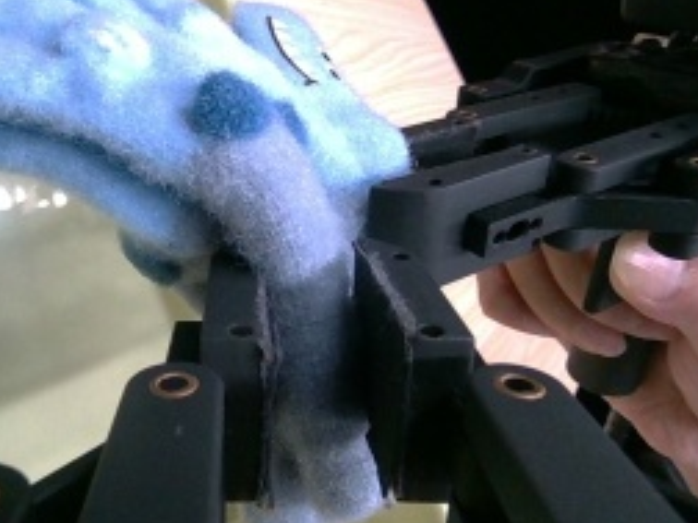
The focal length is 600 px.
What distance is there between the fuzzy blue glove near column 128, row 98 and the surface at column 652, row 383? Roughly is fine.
That's roughly 21 cm.

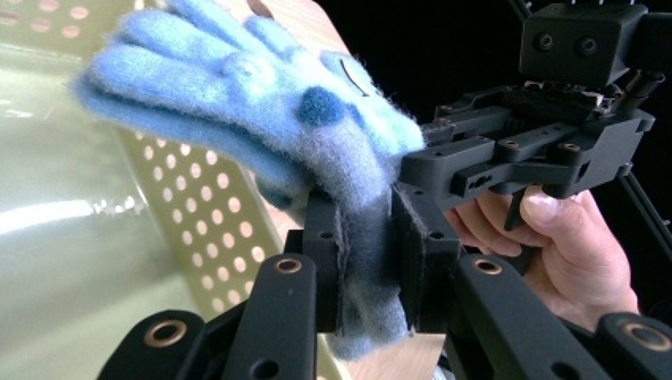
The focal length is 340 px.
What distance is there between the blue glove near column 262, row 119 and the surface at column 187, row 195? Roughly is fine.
That's roughly 14 cm.

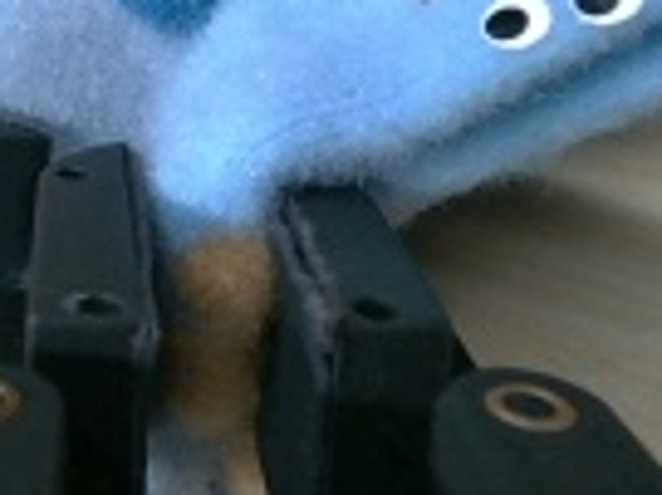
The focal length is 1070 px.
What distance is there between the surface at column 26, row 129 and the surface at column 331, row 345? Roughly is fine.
That's roughly 4 cm.

